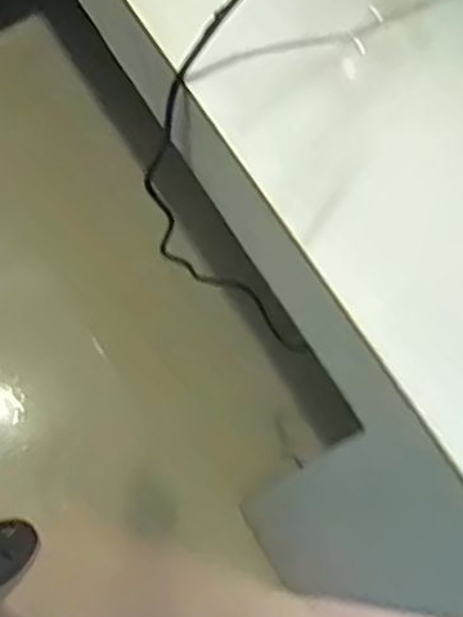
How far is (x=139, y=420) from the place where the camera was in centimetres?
152.8

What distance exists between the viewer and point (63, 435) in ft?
5.036

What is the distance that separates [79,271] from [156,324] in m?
0.199

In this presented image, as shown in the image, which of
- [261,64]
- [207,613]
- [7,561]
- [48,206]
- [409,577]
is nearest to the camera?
[261,64]

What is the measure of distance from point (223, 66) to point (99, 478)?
3.645 ft

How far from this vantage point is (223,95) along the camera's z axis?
562 millimetres

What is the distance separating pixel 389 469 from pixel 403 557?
0.368 ft

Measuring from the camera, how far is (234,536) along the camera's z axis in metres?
1.370

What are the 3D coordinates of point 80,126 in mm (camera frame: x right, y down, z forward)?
(-300, -361, 1418)

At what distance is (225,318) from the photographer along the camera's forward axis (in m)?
1.508

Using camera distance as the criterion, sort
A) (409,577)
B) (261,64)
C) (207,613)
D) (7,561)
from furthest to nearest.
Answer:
(207,613) > (7,561) > (409,577) > (261,64)

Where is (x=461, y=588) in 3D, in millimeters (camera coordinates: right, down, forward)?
(267, 330, 889)

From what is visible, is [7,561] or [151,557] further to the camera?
[151,557]

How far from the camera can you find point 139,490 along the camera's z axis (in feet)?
4.795

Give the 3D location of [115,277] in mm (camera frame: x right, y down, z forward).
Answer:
(-249, -67, 1528)

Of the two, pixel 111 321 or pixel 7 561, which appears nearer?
pixel 7 561

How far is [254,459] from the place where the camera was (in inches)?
55.72

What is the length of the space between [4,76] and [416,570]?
1170mm

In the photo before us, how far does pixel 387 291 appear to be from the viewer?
668 millimetres

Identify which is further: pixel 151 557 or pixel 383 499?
pixel 151 557

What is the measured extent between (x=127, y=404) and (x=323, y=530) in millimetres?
616

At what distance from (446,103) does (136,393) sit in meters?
1.051

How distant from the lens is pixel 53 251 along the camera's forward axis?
1.506 m
